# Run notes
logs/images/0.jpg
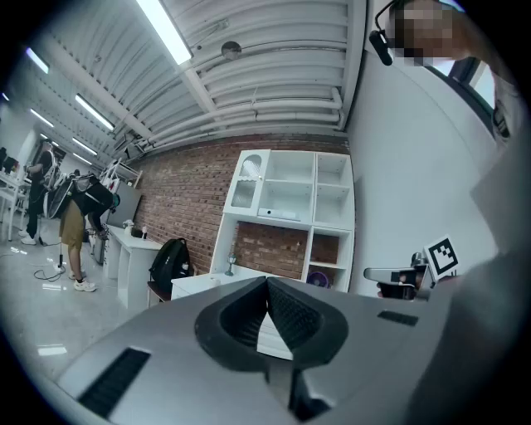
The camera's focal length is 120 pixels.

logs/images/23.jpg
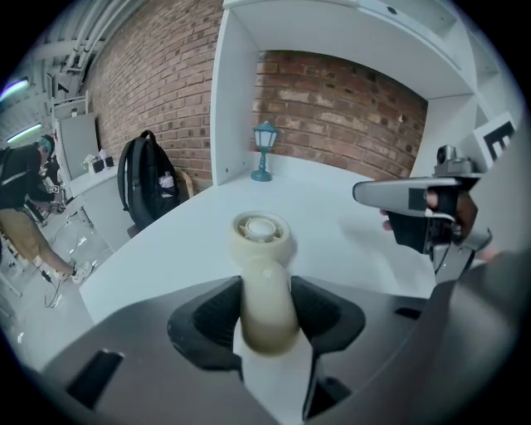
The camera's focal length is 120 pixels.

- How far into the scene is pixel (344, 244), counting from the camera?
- About 222 millimetres.
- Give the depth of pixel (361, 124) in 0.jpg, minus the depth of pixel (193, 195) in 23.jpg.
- 314 millimetres.
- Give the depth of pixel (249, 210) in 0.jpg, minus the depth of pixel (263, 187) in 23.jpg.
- 581 millimetres.
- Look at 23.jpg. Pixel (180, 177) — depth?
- About 662 millimetres.
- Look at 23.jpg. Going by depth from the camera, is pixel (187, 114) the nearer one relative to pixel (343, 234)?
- Nope.
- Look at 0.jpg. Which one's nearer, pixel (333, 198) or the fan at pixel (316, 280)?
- The fan at pixel (316, 280).
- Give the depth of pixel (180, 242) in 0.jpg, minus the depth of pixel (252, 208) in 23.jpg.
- 876 millimetres.
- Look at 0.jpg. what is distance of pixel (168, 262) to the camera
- About 1028 millimetres.
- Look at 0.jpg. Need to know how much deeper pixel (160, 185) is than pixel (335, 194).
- About 954 millimetres.
